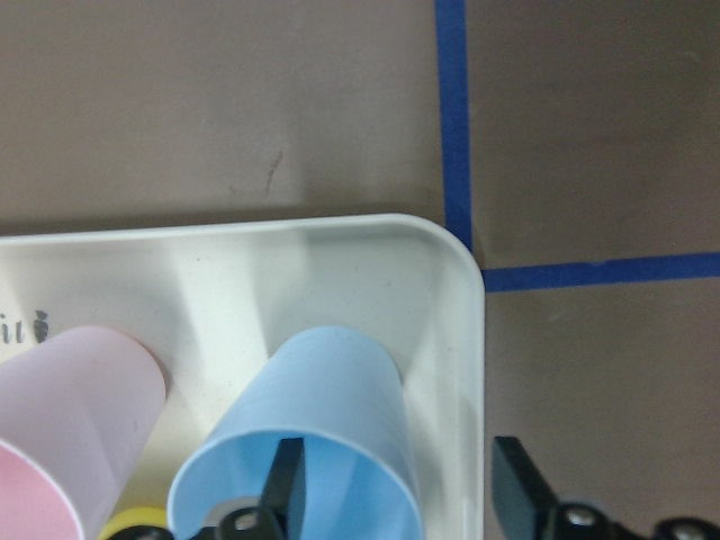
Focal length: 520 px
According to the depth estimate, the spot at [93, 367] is 19.6 centimeters from the camera.
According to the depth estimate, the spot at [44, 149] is 20.7 centimeters from the camera.
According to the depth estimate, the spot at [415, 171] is 19.6 centimeters from the camera.
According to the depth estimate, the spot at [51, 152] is 20.7 centimeters from the camera.
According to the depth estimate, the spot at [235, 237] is 21.0 centimeters from the camera.
